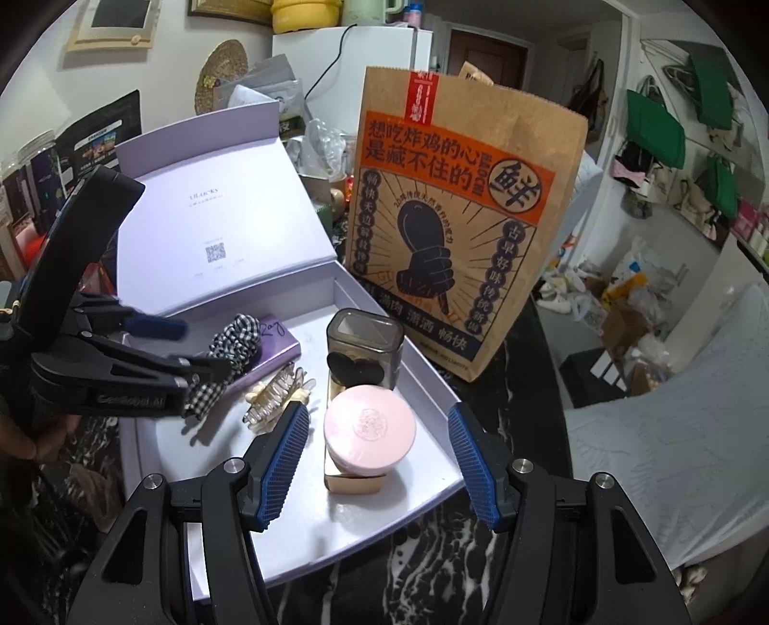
Q: Do you know how wide the round pink compact @ column 369, row 426 is? Report lengths in inches.
A: 1.9 inches
Q: Ranking the round pink compact @ column 369, row 426 and the white fridge @ column 337, row 105 by distance from the camera, which comes out farther?
A: the white fridge
